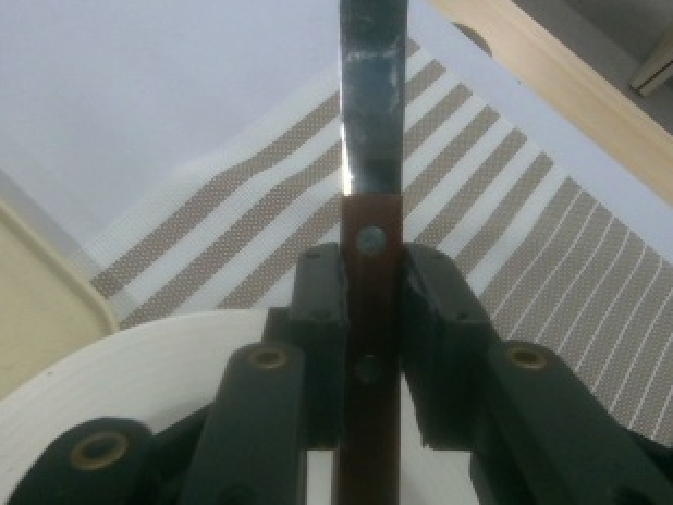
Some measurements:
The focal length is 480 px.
What's the camera's distance to the knife located at (371, 273)? Report lengths in inches. Round it. Leave out the unit.
=> 4
Estimate depth: the spot at pixel (460, 401). Report lengths in inches. Round it. Leave out the unit.
=> 3
Compare the spot at pixel (268, 203) with the spot at pixel (512, 109): which one is closer to the camera?
=> spot at pixel (268, 203)
Please determine how far apart the knife located at (371, 273) and the spot at pixel (497, 173) are. Report lengths in inches. Round it. Leave out the unit.
=> 9
Tell me if the spot at pixel (25, 40) is beyond 20 in from the camera. (yes/no)
=> No
Does the spot at pixel (497, 173) fall at a range of less than 5 in from the camera? (yes/no)
=> No
Compute the depth of the spot at pixel (316, 281) in camera coordinates. Report lengths in inches. Round it. Leave out the unit.
=> 3
